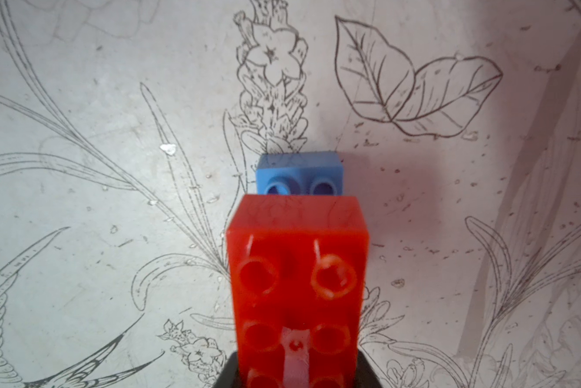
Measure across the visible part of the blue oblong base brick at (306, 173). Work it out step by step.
Physical size ≈ 3.2 cm
Edge pixels: (255, 173), (343, 173)
Size in the image = 343 − 255 = 88 px
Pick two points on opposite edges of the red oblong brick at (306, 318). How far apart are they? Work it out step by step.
Physical size ≈ 3.0 cm
Edge pixels: (234, 317), (359, 319)
Size in the image = √((359 − 234)² + (319 − 317)²) = 125 px
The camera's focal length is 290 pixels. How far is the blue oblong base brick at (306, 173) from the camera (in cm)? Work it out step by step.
Depth = focal length × physical size / size in the image = 290 × 3.2 / 88 = 10.5 cm
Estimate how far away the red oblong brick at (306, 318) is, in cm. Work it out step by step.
Depth = focal length × physical size / size in the image = 290 × 3.0 / 125 = 7.0 cm
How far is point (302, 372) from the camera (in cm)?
7.7
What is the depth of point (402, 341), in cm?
16.0
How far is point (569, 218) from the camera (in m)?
0.13
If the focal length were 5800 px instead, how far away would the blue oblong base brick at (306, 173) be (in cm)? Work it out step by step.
Depth = focal length × physical size / size in the image = 5800 × 3.2 / 88 = 210.9 cm
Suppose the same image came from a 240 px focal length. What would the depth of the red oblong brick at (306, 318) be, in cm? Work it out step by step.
Depth = focal length × physical size / size in the image = 240 × 3.0 / 125 = 5.8 cm
